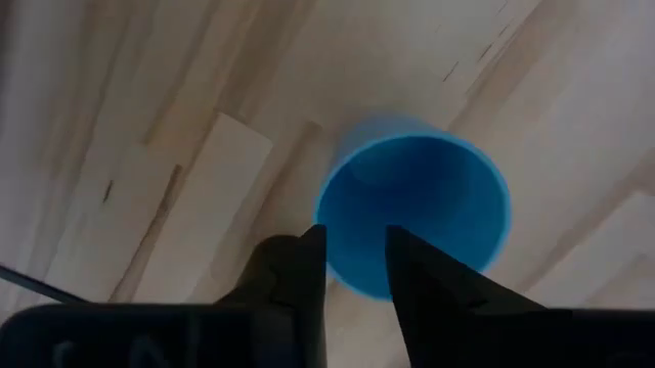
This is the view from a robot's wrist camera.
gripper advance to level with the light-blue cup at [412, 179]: 12 centimeters
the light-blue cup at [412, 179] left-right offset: right by 5 centimeters
